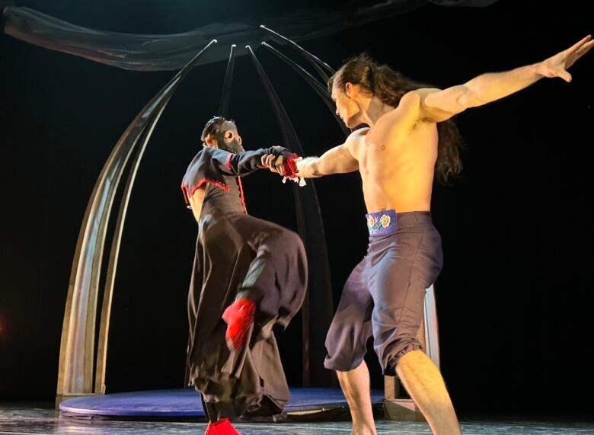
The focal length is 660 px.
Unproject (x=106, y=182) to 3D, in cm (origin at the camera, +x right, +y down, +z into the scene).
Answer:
(-144, -26, 497)

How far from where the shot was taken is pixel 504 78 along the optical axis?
1.80 metres

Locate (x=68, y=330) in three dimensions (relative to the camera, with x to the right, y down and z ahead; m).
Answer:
(-1.64, 0.81, 4.72)

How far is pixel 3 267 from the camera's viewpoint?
5.86m

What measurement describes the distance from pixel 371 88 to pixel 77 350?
343 centimetres

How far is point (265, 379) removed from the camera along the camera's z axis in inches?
106

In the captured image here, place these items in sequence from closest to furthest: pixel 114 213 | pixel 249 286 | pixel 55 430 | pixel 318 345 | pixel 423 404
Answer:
pixel 423 404 → pixel 249 286 → pixel 55 430 → pixel 318 345 → pixel 114 213

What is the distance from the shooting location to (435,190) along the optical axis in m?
4.99

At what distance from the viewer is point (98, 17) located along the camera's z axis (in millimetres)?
5672

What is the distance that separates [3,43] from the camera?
18.6 ft

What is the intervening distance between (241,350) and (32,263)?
3.98m

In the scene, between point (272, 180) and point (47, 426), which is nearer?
point (47, 426)

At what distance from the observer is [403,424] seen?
358 centimetres

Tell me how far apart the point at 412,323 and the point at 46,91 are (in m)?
4.97

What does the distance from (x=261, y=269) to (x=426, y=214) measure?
0.82 metres

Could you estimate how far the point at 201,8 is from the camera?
5.50 m

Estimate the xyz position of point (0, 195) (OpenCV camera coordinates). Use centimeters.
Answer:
(-262, -19, 580)

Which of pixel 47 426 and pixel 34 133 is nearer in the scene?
pixel 47 426

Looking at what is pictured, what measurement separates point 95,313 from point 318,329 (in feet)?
5.81

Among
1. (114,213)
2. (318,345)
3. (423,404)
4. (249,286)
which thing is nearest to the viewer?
(423,404)

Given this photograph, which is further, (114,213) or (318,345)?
(114,213)

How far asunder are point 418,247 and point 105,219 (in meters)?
3.52

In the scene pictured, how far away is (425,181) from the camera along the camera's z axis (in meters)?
2.03
